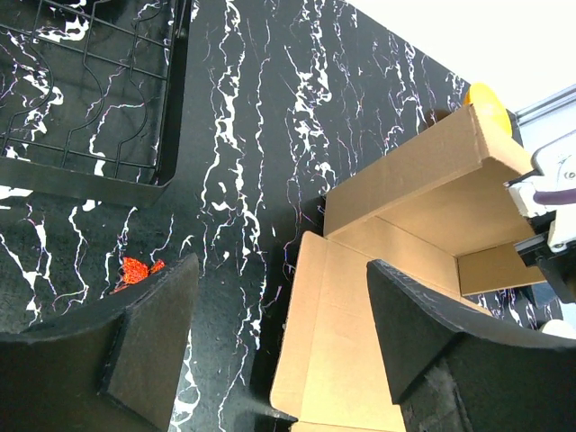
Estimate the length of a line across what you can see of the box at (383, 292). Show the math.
Physical span ~ 30.6 cm
Edge pixels: (277, 408), (519, 146)
Apparent span = sqrt((519 - 277)**2 + (408 - 146)**2) = 357 px
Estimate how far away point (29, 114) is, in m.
0.272
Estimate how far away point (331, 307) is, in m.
0.369
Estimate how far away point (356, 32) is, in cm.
55.0
